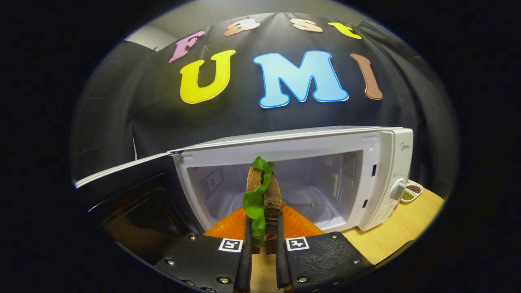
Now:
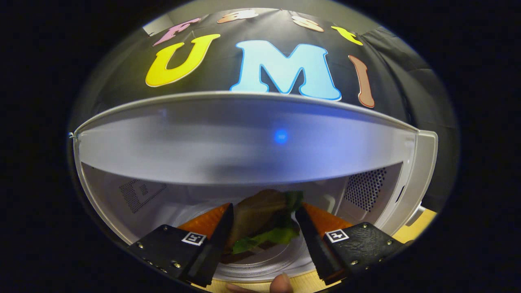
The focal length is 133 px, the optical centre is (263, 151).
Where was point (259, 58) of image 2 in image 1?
[276, 71]
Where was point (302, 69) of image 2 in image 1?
[312, 77]
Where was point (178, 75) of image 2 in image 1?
[213, 93]
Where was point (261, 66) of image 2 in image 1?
[279, 79]
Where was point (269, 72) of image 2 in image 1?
[287, 84]
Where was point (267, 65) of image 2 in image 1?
[284, 77]
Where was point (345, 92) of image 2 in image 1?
[352, 90]
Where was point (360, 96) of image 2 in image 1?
[367, 91]
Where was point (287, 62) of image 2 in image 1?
[299, 72]
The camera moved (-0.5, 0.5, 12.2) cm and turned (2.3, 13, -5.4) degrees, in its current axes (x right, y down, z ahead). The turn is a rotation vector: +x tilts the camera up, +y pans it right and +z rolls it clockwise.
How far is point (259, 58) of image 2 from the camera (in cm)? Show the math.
Match in image 1: (276, 71)
Lens distortion: too large to triangulate
Estimated depth ≈ 32.4 cm
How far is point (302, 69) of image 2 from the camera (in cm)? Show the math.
Match in image 1: (312, 77)
Lens distortion: too large to triangulate
Estimated depth ≈ 33.3 cm
